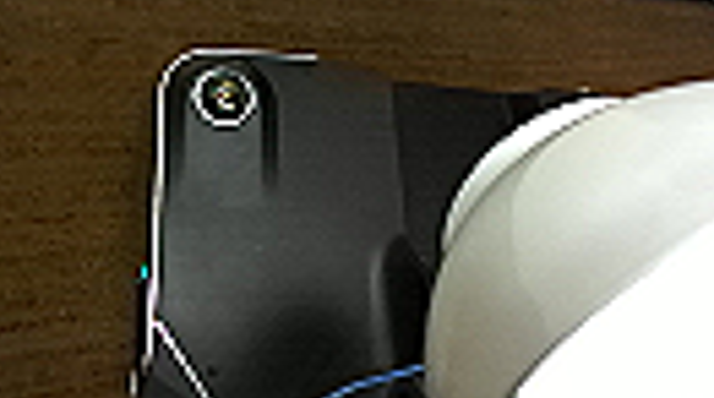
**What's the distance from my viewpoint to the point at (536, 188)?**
13.8cm

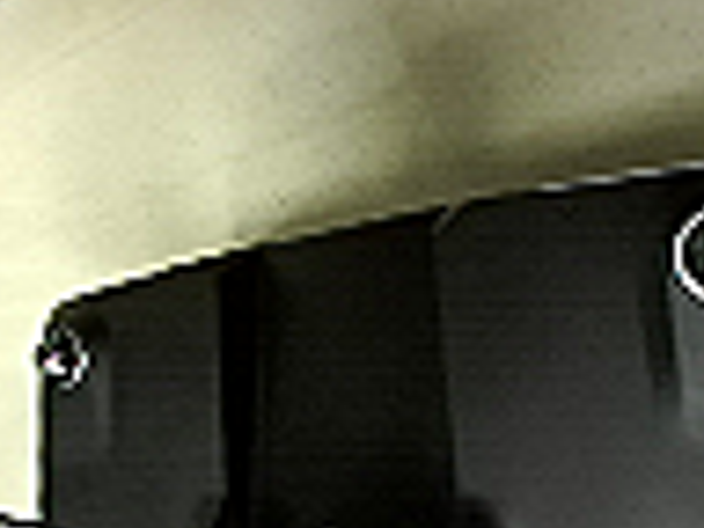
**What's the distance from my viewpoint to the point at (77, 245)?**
108.7cm

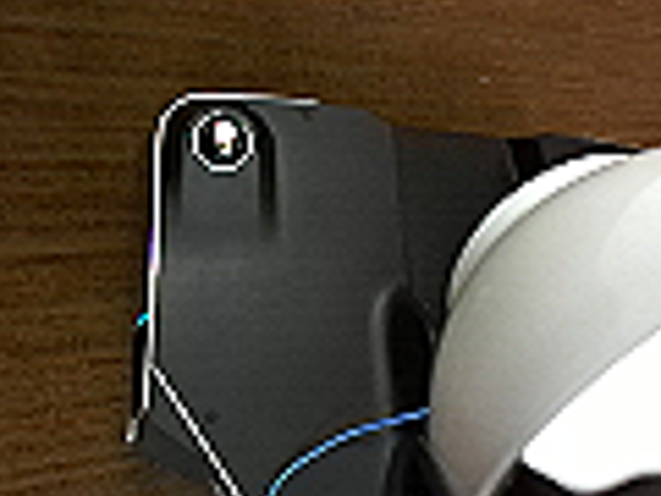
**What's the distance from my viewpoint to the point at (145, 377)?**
40.0cm

